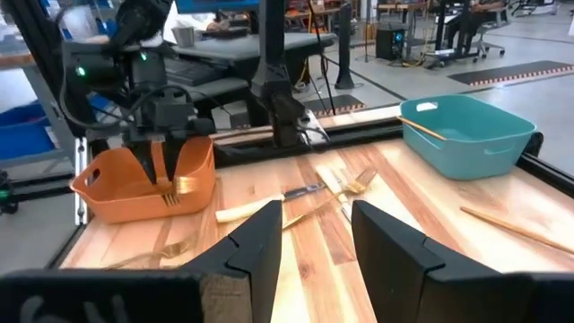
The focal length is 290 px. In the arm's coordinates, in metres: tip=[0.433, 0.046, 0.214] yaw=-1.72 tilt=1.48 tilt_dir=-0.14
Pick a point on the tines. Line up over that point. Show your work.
Tines: at (182, 187)
Where the gripper would land: below the image
Error right in the image ≈ -0.194 m
Error up in the image ≈ 0.280 m
Image right, in the arm's axes = (cos(yaw), sin(yaw)) = (cos(-1.72), sin(-1.72)) = (-0.149, -0.989)
Image up, in the arm's axes = (-sin(yaw), cos(yaw)) = (0.989, -0.149)
Move = error right × image right + error up × image up = -0.194 × (-0.149, -0.989) + 0.280 × (0.989, -0.149) = (0.306, 0.150) m
New position = tip + move = (0.433, 0.046) + (0.306, 0.150) = (0.739, 0.196) m
Distance to move = √(0.306² + 0.150²) = 0.341 m
Lined up before moving (within 0.02 m)? 0.341 ≥ 0.02, so no
